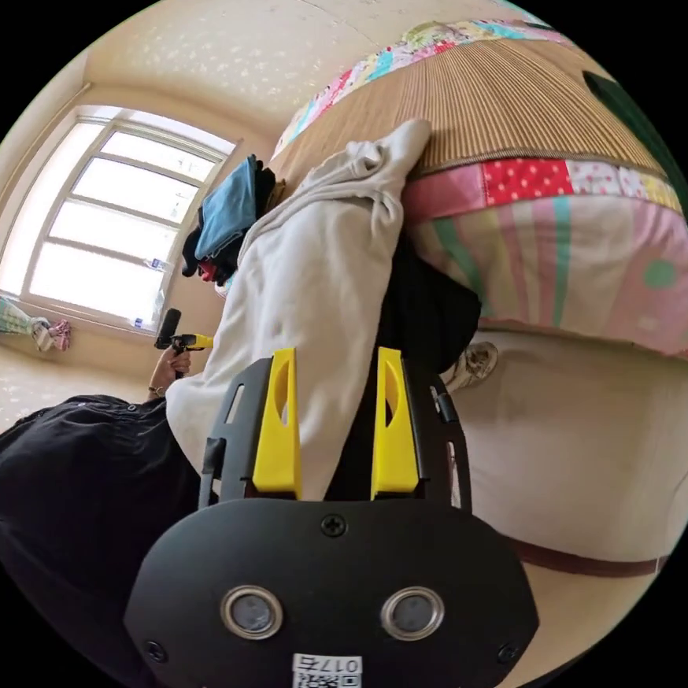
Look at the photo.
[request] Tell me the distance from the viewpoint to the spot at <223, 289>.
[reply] roughly 1.074 meters
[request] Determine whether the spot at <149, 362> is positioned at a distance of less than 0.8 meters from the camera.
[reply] no
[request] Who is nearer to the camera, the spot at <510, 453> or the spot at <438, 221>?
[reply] the spot at <438, 221>
